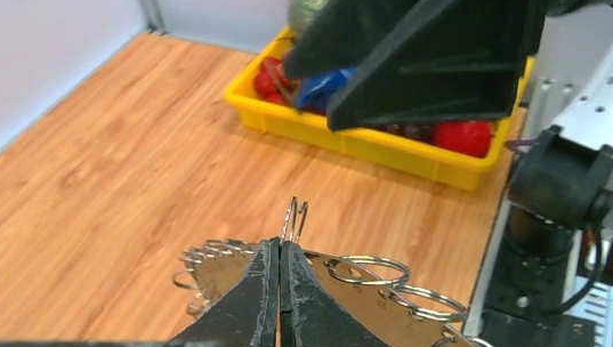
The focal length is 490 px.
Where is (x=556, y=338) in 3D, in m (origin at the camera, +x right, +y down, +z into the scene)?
(0.239, 0.159, 0.476)

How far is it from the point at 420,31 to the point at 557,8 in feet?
0.269

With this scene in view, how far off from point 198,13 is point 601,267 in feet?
2.571

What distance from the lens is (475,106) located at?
223 mm

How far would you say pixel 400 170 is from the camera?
2.134ft

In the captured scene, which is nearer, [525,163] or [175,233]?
[525,163]

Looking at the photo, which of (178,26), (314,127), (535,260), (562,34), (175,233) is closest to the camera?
(535,260)

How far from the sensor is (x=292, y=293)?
9.9 centimetres

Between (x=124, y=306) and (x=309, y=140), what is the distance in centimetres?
31.9

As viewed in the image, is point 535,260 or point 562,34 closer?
point 535,260

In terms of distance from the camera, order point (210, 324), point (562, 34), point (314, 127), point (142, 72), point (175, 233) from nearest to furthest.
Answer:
point (210, 324) → point (175, 233) → point (314, 127) → point (562, 34) → point (142, 72)

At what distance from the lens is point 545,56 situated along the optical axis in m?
0.731

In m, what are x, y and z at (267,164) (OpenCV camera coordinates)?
(-0.054, -0.011, 0.676)

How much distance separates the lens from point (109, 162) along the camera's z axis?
27.77 inches

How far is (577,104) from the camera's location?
18.29 inches

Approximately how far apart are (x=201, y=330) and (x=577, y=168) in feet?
1.466

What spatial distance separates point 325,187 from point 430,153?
0.138 metres

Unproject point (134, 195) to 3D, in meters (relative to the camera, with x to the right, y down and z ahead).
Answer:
(-0.233, 0.030, 0.655)

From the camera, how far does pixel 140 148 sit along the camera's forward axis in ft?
2.359

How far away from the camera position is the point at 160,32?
100.1 centimetres

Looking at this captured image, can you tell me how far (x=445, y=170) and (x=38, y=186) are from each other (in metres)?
0.554

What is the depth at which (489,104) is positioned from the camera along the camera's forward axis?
0.222 m

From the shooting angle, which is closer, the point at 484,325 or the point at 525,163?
the point at 525,163
